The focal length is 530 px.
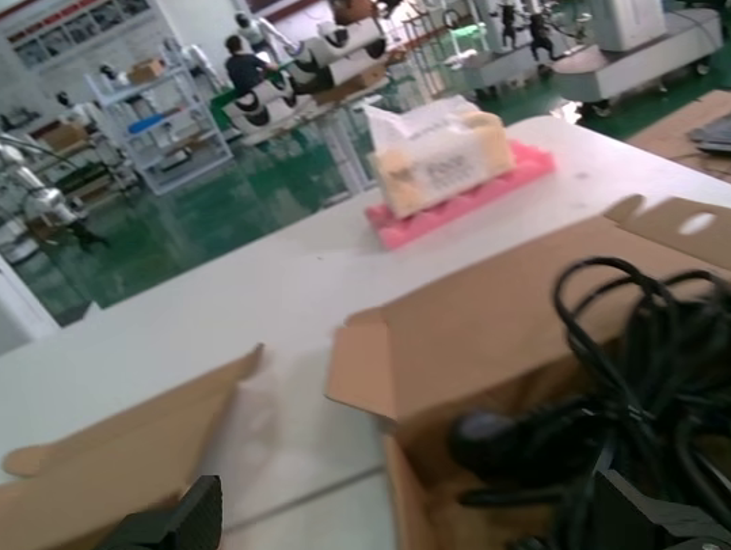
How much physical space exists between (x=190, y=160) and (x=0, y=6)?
256.2 cm

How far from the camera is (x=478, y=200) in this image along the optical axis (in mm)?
624

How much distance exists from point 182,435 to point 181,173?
5671 mm

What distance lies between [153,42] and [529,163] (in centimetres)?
621.3

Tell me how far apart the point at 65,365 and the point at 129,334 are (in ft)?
0.33

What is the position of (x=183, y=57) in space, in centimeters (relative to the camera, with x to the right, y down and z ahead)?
(-189.8, -227.2, 557.7)

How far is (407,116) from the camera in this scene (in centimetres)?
67.2

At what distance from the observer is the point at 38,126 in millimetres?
5959

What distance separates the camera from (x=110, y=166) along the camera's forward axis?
19.051ft

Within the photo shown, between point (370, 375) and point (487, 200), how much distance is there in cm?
32.4

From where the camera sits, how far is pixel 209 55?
5.82m

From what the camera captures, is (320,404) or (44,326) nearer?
(320,404)

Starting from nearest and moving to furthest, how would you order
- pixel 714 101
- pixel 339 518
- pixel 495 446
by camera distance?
1. pixel 495 446
2. pixel 339 518
3. pixel 714 101

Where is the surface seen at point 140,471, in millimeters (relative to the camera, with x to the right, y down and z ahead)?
(-187, 164, 451)

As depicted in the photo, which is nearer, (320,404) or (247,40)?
(320,404)

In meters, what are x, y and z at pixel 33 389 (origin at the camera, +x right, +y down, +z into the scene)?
(-0.456, 0.156, 0.746)

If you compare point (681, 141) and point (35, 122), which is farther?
point (35, 122)

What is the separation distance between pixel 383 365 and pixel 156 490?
0.611ft

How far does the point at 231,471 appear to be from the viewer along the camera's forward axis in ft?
1.40

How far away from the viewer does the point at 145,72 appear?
551.1 cm

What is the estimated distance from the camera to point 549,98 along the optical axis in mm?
2764

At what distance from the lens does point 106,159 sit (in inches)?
229.05

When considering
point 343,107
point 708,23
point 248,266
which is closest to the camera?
point 248,266
